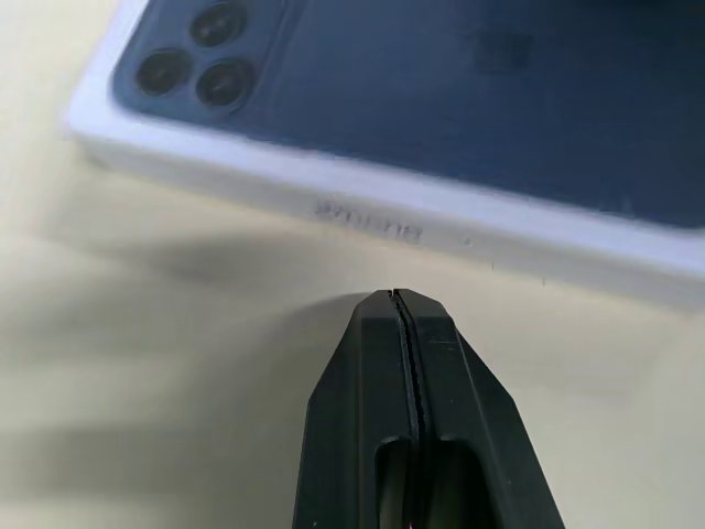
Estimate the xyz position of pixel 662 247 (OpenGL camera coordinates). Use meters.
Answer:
(0.062, 0.004, -0.085)

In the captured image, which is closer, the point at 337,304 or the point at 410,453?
the point at 410,453

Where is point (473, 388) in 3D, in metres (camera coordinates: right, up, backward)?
(0.018, -0.018, -0.064)

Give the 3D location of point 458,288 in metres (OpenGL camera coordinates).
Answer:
(0.024, -0.005, -0.099)

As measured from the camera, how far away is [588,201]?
87 mm

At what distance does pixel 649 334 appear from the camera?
0.10m

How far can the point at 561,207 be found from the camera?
8.7 centimetres

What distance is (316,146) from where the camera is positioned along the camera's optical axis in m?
0.09

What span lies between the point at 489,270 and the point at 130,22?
102 millimetres

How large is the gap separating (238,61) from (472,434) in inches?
3.53

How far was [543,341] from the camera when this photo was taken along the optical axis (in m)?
0.10

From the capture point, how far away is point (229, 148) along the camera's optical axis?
0.308 feet

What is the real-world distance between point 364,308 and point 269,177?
36 mm

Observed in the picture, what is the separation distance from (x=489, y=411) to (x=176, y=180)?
8.6 centimetres

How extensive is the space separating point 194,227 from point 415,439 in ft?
0.24

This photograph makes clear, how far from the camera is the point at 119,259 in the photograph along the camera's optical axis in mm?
104

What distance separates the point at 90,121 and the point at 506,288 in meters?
0.10

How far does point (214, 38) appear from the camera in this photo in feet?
0.32

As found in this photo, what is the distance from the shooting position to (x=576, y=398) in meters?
0.09

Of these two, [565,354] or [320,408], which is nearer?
[320,408]
